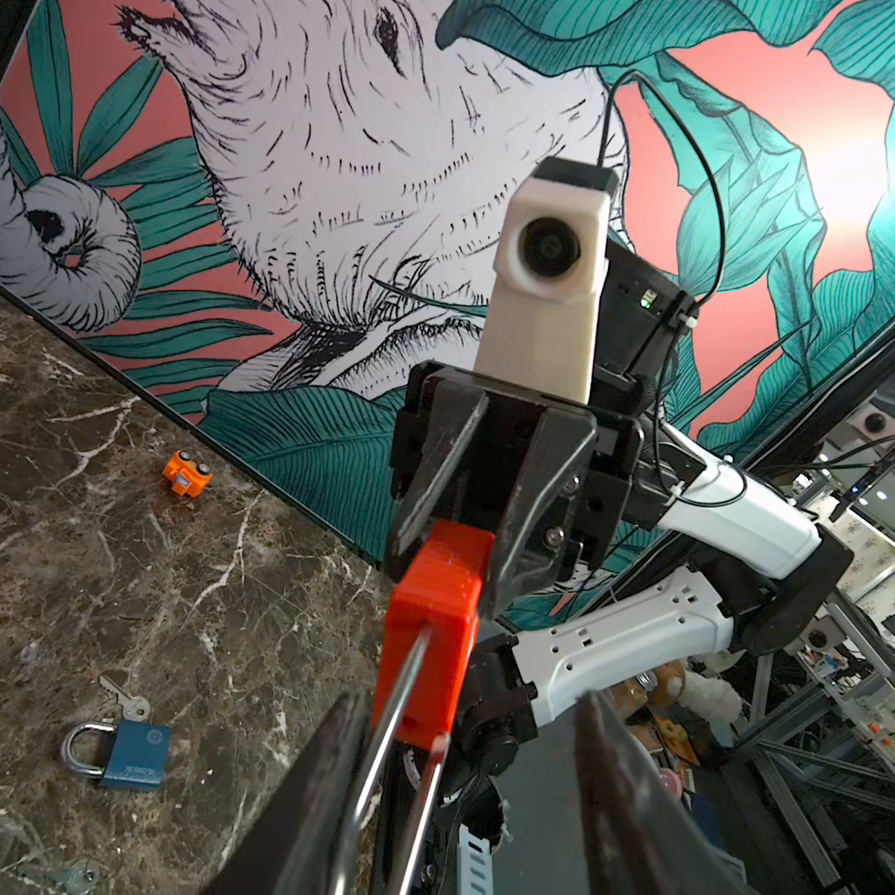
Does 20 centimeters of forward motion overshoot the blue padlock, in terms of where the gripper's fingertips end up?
yes
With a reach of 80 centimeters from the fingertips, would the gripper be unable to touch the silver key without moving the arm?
no
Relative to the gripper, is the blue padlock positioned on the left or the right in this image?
left
